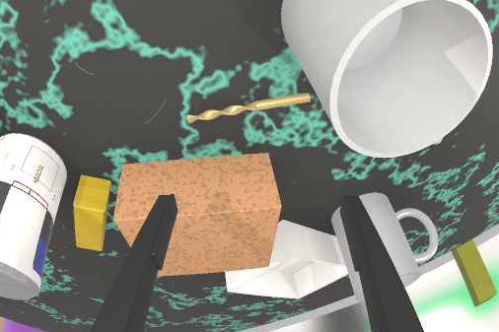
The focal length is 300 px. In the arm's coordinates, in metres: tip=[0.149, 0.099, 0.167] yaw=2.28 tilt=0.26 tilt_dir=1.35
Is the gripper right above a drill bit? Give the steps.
Drill bit: pixel (253, 106)
Going straight down, the gripper lands at: (241, 112)
Gap right in the image ≈ 0.009 m
Gap up in the image ≈ 0.007 m
Image right, in the arm's axes = (cos(yaw), sin(yaw)) = (cos(2.28), sin(2.28)) = (-0.651, 0.759)
Image up, in the arm's axes = (-sin(yaw), cos(yaw)) = (-0.759, -0.651)
Move = gap right × image right + gap up × image up = 0.009 × (-0.651, 0.759) + 0.007 × (-0.759, -0.651) = (-0.011, 0.002) m
New position = tip + move = (0.149, 0.099) + (-0.011, 0.002) = (0.138, 0.101) m
Distance to move = √((-0.011)² + 0.002²) = 0.011 m
Lined up (within 0.02 m)? 0.011 < 0.02, so yes
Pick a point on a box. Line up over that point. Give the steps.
Box: pixel (209, 208)
Going straight down, the gripper lands at: (241, 112)
Gap right in the image ≈ -0.030 m
Gap up in the image ≈ -0.041 m
Image right, in the arm's axes = (cos(yaw), sin(yaw)) = (cos(2.28), sin(2.28)) = (-0.651, 0.759)
Image up, in the arm's axes = (-sin(yaw), cos(yaw)) = (-0.759, -0.651)
Move = gap right × image right + gap up × image up = -0.030 × (-0.651, 0.759) + (-0.041) × (-0.759, -0.651) = (0.051, 0.004) m
New position = tip + move = (0.149, 0.099) + (0.051, 0.004) = (0.200, 0.103) m
Distance to move = √(0.051² + 0.004²) = 0.051 m
Lined up already (within 0.02 m)? 0.051 ≥ 0.02, so no
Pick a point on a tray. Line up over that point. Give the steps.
Tray: pixel (293, 270)
Going straight down, the gripper lands at: (241, 112)
Gap right in the image ≈ 0.067 m
Gap up in the image ≈ -0.301 m
Image right, in the arm's axes = (cos(yaw), sin(yaw)) = (cos(2.28), sin(2.28)) = (-0.651, 0.759)
Image up, in the arm's axes = (-sin(yaw), cos(yaw)) = (-0.759, -0.651)
Move = gap right × image right + gap up × image up = 0.067 × (-0.651, 0.759) + (-0.301) × (-0.759, -0.651) = (0.185, 0.247) m
New position = tip + move = (0.149, 0.099) + (0.185, 0.247) = (0.334, 0.346) m
Distance to move = √(0.185² + 0.247²) = 0.309 m
Lined up already (within 0.02 m)? 0.309 ≥ 0.02, so no
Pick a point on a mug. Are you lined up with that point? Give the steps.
Mug: pixel (396, 59)
Going straight down, the gripper lands at: (241, 112)
Gap right in the image ≈ 0.099 m
Gap up in the image ≈ 0.049 m
Image right, in the arm's axes = (cos(yaw), sin(yaw)) = (cos(2.28), sin(2.28)) = (-0.651, 0.759)
Image up, in the arm's axes = (-sin(yaw), cos(yaw)) = (-0.759, -0.651)
Move = gap right × image right + gap up × image up = 0.099 × (-0.651, 0.759) + 0.049 × (-0.759, -0.651) = (-0.102, 0.043) m
New position = tip + move = (0.149, 0.099) + (-0.102, 0.043) = (0.047, 0.142) m
Distance to move = √((-0.102)² + 0.043²) = 0.111 m
Lined up (within 0.02 m)? 0.111 ≥ 0.02, so no
